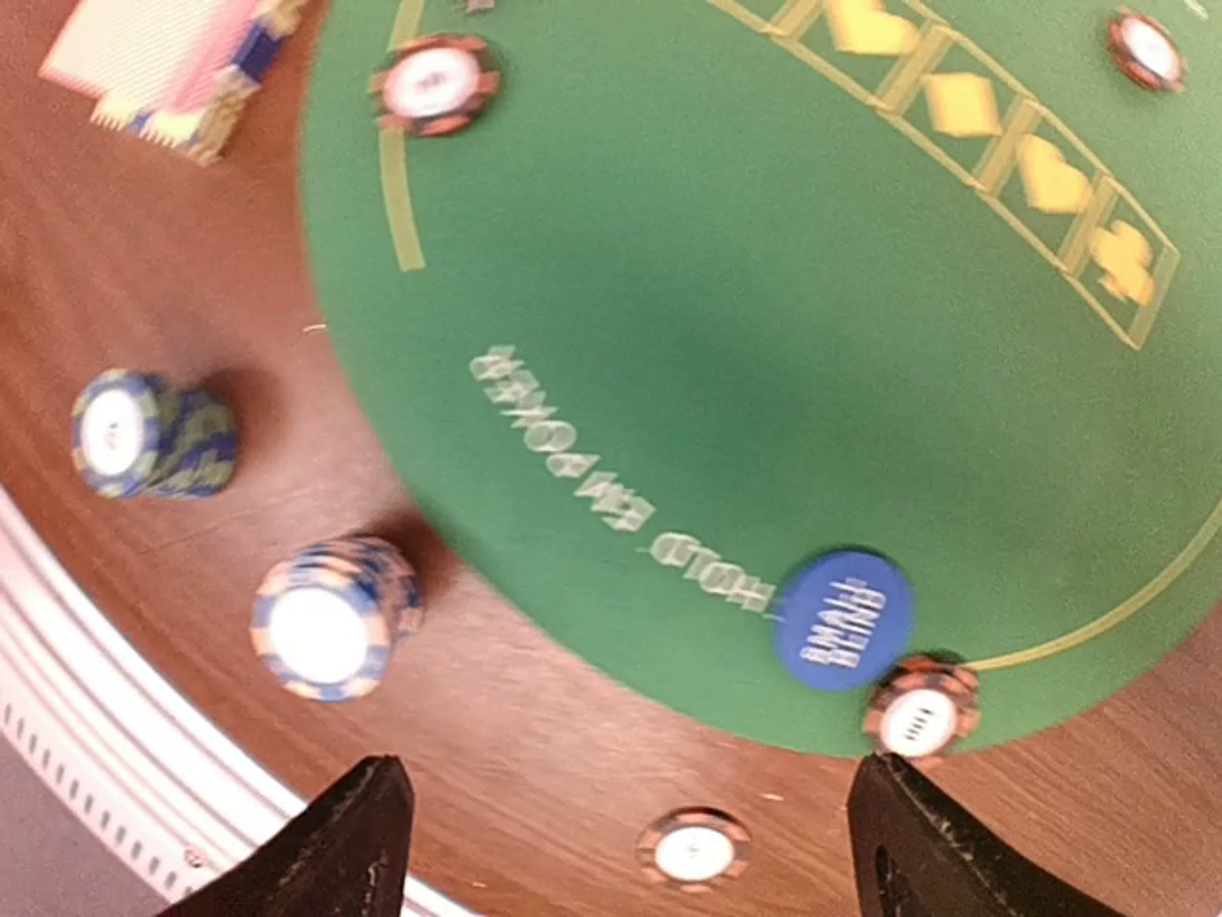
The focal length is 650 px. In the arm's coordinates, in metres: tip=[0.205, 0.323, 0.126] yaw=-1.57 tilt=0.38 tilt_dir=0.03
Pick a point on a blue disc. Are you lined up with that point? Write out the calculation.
Blue disc: pixel (841, 616)
Going straight down, the gripper lands at: (634, 612)
Error right in the picture ≈ 0.068 m
Error up in the picture ≈ -0.004 m
Picture right, in the arm's axes = (cos(yaw), sin(yaw)) = (cos(-1.57), sin(-1.57)) = (0.001, -1.000)
Picture up, in the arm's axes = (-sin(yaw), cos(yaw)) = (1.000, 0.001)
Move = error right × picture right + error up × picture up = 0.068 × (0.001, -1.000) + (-0.004) × (1.000, 0.001) = (-0.004, -0.068) m
New position = tip + move = (0.205, 0.323) + (-0.004, -0.068) = (0.201, 0.255) m
Distance to move = √((-0.004)² + (-0.068)²) = 0.068 m
Lined up (within 0.02 m)? 0.068 ≥ 0.02, so no
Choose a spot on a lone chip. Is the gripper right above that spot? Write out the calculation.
Lone chip: pixel (692, 845)
Going straight down, the gripper lands at: (634, 612)
Error right in the picture ≈ 0.020 m
Error up in the picture ≈ -0.096 m
Picture right, in the arm's axes = (cos(yaw), sin(yaw)) = (cos(-1.57), sin(-1.57)) = (0.001, -1.000)
Picture up, in the arm's axes = (-sin(yaw), cos(yaw)) = (1.000, 0.001)
Move = error right × picture right + error up × picture up = 0.020 × (0.001, -1.000) + (-0.096) × (1.000, 0.001) = (-0.096, -0.020) m
New position = tip + move = (0.205, 0.323) + (-0.096, -0.020) = (0.109, 0.303) m
Distance to move = √((-0.096)² + (-0.020)²) = 0.098 m
Lined up (within 0.02 m)? 0.098 ≥ 0.02, so no
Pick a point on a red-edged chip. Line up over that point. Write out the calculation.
Red-edged chip: pixel (917, 709)
Going straight down, the gripper lands at: (634, 612)
Error right in the picture ≈ 0.098 m
Error up in the picture ≈ -0.040 m
Picture right, in the arm's axes = (cos(yaw), sin(yaw)) = (cos(-1.57), sin(-1.57)) = (0.001, -1.000)
Picture up, in the arm's axes = (-sin(yaw), cos(yaw)) = (1.000, 0.001)
Move = error right × picture right + error up × picture up = 0.098 × (0.001, -1.000) + (-0.040) × (1.000, 0.001) = (-0.040, -0.098) m
New position = tip + move = (0.205, 0.323) + (-0.040, -0.098) = (0.165, 0.225) m
Distance to move = √((-0.040)² + (-0.098)²) = 0.106 m
Lined up before moving (within 0.02 m)? 0.106 ≥ 0.02, so no
